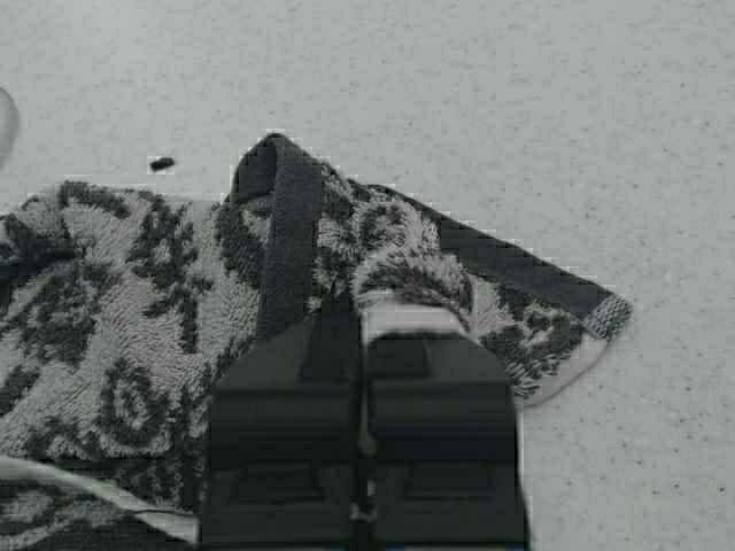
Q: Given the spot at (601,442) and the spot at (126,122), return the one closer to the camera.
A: the spot at (601,442)
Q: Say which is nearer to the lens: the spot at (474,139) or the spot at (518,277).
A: the spot at (518,277)
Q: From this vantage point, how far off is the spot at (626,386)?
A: 19.7 centimetres
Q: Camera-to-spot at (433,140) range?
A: 26.6 centimetres
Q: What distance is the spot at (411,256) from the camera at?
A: 18.0 centimetres
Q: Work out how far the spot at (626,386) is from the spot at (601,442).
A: 1.8 centimetres
